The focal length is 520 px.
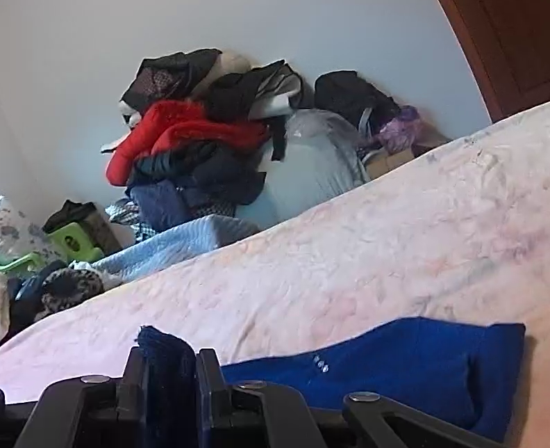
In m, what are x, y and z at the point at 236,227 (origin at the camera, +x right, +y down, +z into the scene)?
(-0.090, 0.007, 1.215)

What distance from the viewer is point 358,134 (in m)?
2.160

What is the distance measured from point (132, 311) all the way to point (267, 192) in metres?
1.331

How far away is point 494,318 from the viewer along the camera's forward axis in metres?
0.368

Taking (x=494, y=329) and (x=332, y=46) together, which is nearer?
(x=494, y=329)

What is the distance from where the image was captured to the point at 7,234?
2.407 meters

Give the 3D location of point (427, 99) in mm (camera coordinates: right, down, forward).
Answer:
(751, -592, 2385)

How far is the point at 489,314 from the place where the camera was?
37.6cm

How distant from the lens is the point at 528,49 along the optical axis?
2.138m

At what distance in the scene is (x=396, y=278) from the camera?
0.515 m

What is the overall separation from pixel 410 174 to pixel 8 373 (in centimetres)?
73.7

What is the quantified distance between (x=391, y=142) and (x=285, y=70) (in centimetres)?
61.8

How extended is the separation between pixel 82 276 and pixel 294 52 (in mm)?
1731

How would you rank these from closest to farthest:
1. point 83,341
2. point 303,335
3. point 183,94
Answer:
point 303,335
point 83,341
point 183,94

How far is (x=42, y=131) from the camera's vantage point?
2.954 metres

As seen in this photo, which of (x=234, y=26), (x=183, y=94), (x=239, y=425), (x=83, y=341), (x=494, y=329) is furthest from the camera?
(x=234, y=26)

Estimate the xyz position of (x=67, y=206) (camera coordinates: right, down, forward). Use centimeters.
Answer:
(-127.4, -11.0, 302.3)

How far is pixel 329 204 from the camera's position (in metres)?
0.848

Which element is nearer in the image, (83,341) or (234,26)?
(83,341)

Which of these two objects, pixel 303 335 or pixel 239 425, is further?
pixel 303 335

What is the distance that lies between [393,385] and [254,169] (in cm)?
180.7

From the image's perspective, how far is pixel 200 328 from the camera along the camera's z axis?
63.4 cm

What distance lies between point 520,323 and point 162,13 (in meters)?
2.587
